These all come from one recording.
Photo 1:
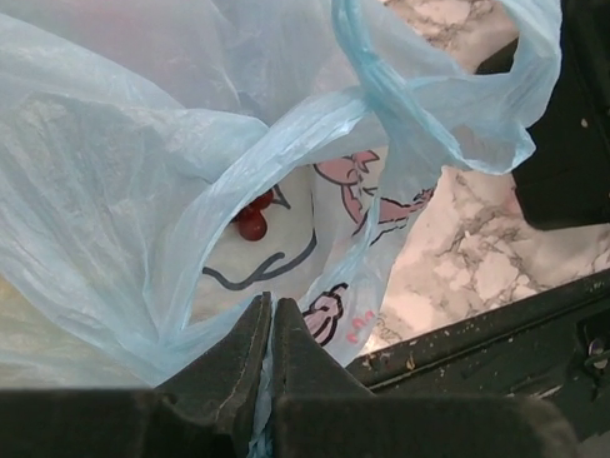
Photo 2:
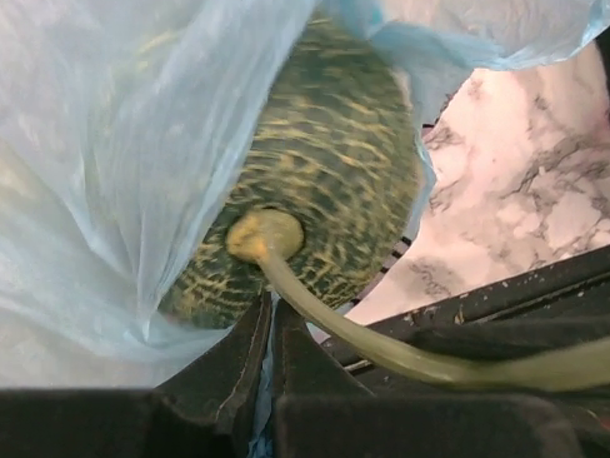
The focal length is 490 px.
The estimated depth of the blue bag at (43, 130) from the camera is 22.4 cm.
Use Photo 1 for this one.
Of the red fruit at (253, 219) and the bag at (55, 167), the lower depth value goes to the bag.
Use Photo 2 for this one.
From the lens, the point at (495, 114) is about 36.0 cm away.
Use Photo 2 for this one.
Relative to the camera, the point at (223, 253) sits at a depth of 14.3 cm.
